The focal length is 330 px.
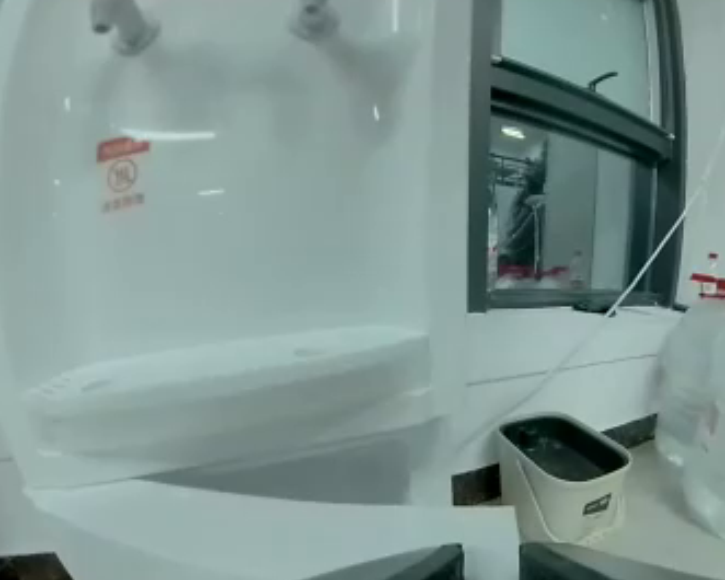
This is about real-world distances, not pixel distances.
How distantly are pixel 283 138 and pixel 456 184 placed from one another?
0.102m

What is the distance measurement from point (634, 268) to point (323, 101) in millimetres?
1461

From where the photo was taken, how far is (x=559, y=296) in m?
0.905

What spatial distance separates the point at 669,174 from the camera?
3.179 ft

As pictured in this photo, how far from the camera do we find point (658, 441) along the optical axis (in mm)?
574

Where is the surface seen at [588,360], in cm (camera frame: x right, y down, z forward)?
(48.2, 13.4, 59.5)

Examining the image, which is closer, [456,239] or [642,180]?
[456,239]

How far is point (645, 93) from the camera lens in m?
0.976

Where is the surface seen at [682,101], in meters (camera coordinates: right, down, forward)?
(1.129, -0.870, 0.899)

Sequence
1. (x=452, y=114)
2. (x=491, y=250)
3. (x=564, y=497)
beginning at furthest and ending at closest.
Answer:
(x=491, y=250)
(x=564, y=497)
(x=452, y=114)

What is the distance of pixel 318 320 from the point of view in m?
0.206

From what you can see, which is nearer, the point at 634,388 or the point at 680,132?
the point at 634,388

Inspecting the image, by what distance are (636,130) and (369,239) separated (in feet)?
4.210

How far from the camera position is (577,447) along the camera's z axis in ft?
1.602

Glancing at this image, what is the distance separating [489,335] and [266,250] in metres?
0.560

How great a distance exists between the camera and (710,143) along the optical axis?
80.0cm

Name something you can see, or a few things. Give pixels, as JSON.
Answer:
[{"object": "water dispenser", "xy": [222, 158]}, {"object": "cabinet door", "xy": [235, 530]}]

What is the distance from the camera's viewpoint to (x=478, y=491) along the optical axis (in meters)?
0.553
